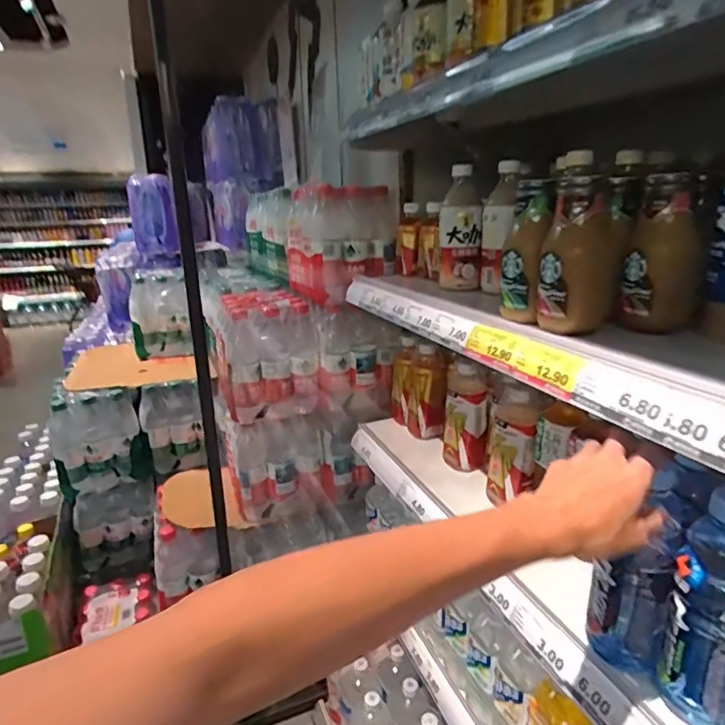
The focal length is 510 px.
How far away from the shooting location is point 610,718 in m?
0.47

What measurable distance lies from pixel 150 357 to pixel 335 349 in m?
0.76

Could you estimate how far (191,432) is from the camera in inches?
53.81

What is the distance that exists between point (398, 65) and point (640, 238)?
1.464 feet

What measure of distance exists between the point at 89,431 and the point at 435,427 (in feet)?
2.81

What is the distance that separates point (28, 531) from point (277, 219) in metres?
0.97

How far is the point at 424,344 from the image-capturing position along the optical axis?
97.6 centimetres

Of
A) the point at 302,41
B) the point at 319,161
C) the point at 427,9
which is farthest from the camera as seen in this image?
the point at 302,41

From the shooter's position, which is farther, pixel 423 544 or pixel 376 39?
pixel 376 39

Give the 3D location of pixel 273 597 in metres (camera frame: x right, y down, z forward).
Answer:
(-0.047, 0.123, 0.269)

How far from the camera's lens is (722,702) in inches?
16.48

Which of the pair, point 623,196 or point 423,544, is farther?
point 623,196

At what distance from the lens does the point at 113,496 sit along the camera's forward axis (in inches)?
52.76

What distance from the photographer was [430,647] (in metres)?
0.88

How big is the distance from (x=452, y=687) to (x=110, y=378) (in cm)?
115.6

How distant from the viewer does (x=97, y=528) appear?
135.3cm

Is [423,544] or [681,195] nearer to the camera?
[423,544]

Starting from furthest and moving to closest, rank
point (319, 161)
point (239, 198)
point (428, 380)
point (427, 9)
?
1. point (239, 198)
2. point (319, 161)
3. point (428, 380)
4. point (427, 9)

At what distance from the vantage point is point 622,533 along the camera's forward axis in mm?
379

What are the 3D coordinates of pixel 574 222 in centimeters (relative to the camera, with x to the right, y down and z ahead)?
(20.4, -13.4, 49.1)

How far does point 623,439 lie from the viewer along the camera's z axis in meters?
0.44

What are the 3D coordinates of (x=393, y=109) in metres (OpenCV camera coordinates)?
(0.044, -0.362, 0.732)

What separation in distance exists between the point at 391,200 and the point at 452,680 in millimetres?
889
